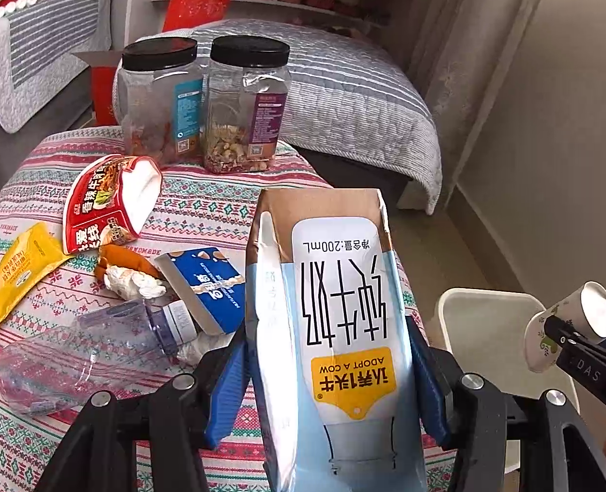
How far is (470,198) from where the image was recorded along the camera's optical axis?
0.811 m

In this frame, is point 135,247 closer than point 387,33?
Yes

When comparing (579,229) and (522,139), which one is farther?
(522,139)

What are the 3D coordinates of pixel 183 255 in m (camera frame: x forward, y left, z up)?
(0.236, 0.100, -0.008)

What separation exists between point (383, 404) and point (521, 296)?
0.374 meters

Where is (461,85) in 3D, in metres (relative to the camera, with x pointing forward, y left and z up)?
(0.517, -0.338, 0.354)

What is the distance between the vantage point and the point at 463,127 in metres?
0.593

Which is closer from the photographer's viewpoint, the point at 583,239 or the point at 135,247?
the point at 135,247

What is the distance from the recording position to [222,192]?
0.342 meters

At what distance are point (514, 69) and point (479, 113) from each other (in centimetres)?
27.0

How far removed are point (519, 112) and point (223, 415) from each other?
901mm

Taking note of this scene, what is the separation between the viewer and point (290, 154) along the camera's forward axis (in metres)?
0.419

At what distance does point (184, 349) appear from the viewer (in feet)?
0.668

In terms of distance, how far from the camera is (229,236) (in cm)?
30.4

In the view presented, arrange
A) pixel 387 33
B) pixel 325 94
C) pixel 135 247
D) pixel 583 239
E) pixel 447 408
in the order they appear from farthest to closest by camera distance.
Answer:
pixel 387 33, pixel 583 239, pixel 325 94, pixel 135 247, pixel 447 408

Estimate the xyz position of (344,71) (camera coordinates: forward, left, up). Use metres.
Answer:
(0.416, -0.060, 0.280)

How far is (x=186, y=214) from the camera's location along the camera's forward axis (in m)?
0.304

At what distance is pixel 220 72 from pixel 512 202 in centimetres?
75.6

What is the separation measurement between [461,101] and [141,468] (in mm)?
786

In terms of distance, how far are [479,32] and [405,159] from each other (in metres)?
0.371

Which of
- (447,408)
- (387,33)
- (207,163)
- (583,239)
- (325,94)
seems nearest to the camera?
(447,408)

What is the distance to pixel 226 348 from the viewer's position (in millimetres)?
93

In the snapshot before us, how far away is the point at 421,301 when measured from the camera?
0.637 meters
